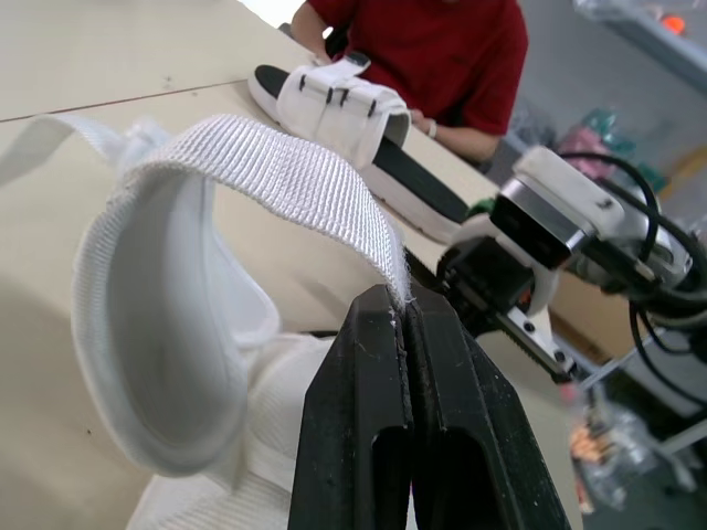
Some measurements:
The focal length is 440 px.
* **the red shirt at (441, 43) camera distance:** 97.0 cm.
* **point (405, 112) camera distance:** 41.0 cm.
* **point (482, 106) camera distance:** 103.8 cm.
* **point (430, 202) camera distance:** 39.3 cm.
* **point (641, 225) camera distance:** 24.6 cm.
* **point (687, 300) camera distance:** 26.4 cm.
